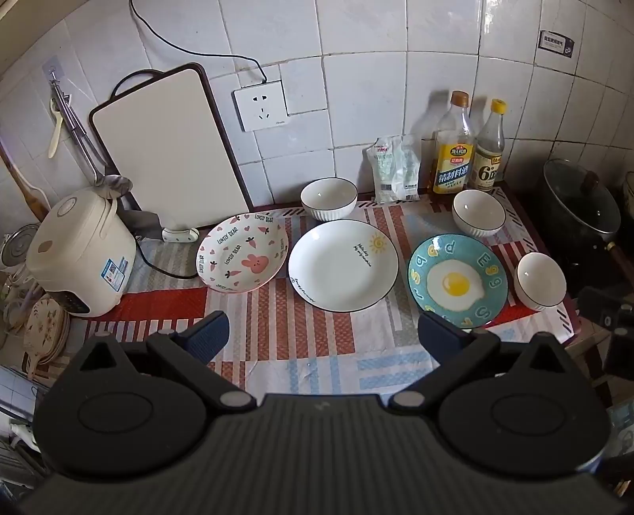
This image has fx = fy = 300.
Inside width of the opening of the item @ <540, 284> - 10.8 centimeters
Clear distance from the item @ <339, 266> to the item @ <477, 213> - 13.3 centimeters
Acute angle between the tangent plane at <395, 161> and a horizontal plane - 57°
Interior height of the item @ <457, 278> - 2.3 centimeters
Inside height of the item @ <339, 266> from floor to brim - 2.6 centimeters
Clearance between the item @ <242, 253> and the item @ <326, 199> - 5.5 centimeters
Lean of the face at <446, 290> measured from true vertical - 88°
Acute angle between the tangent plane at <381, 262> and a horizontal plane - 25°
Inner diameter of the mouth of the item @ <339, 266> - 18.7 centimeters
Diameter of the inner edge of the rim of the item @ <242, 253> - 18.3 centimeters
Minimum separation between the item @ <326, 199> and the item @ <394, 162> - 4.0 centimeters
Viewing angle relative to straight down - 36°
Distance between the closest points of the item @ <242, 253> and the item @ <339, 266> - 1.8 centimeters
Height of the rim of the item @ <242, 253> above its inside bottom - 2.3 centimeters
